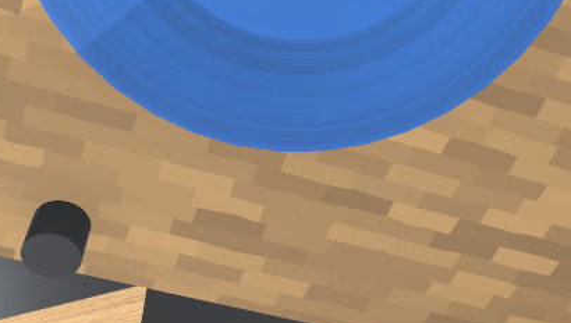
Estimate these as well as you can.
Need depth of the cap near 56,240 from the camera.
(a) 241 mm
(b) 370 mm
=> b
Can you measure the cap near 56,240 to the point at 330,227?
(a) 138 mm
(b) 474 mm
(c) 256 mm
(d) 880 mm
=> a
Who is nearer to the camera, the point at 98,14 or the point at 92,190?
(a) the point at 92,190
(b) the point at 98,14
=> b
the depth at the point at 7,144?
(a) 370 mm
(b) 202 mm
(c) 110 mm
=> a
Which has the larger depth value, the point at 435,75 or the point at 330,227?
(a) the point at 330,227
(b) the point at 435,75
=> a
